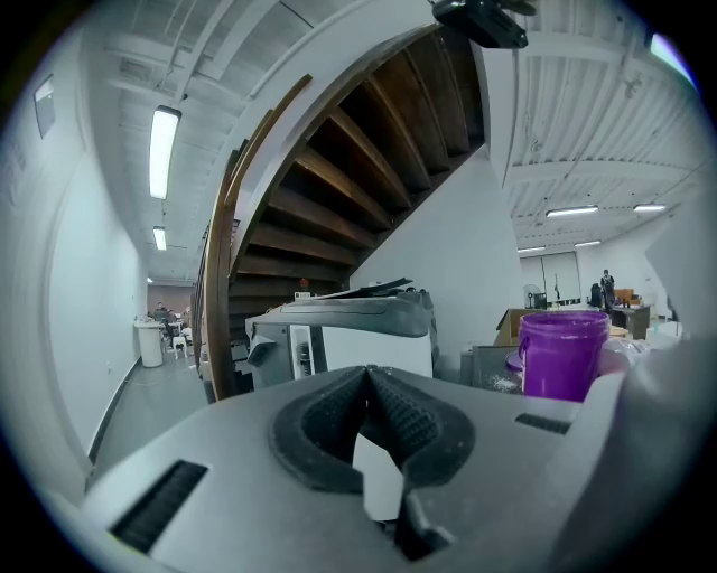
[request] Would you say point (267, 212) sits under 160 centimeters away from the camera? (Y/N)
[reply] Y.
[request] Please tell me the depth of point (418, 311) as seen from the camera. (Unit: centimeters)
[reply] Around 49.3 centimeters.
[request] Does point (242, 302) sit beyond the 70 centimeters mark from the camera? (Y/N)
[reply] Y.
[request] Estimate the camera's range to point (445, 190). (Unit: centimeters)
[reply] Around 138.2 centimeters.
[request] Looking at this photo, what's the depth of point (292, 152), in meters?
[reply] Around 0.651 meters.
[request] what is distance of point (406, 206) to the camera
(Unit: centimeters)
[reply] Around 149.5 centimeters.
